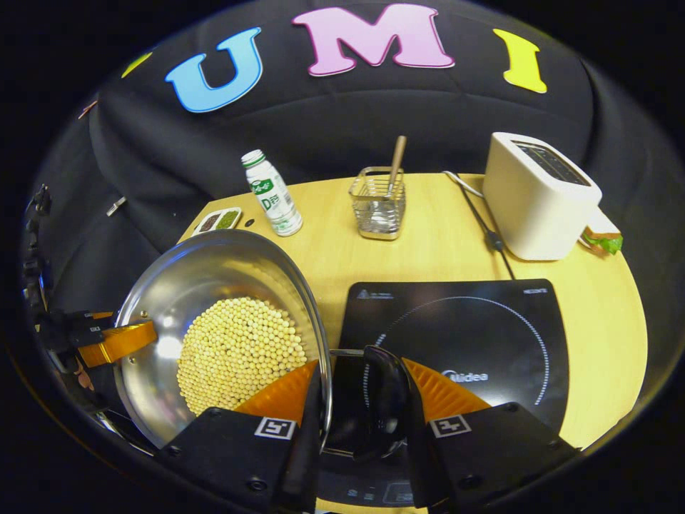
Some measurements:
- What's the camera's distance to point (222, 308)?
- Close to 8.8 inches.
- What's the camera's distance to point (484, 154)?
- Close to 22.3 inches.
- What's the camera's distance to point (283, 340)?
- Close to 7.3 inches.
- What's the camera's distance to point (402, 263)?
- Close to 14.5 inches.
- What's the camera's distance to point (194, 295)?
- Close to 8.8 inches.
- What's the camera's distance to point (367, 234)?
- Close to 16.4 inches.
